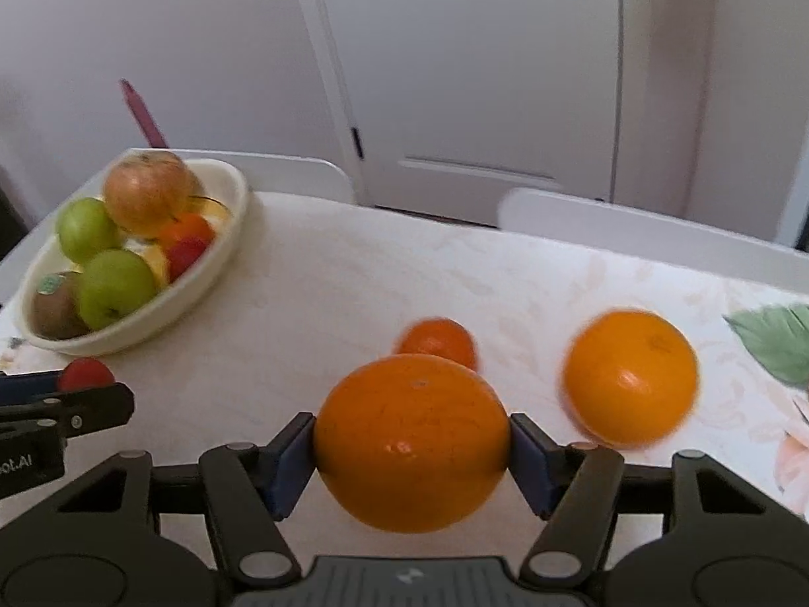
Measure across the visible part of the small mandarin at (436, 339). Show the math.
True size ≈ 3.3 cm
Endpoints: (403, 332), (476, 348)
Apparent size = √((476 - 403)² + (348 - 332)²) = 75 px
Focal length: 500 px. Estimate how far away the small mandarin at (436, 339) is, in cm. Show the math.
Depth = focal length × true size / apparent size = 500 × 3.3 / 75 = 22.0 cm
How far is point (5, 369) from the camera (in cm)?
28.6
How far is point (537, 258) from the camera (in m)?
0.269
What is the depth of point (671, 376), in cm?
16.5
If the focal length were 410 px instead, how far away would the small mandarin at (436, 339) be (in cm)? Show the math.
Depth = focal length × true size / apparent size = 410 × 3.3 / 75 = 18.0 cm
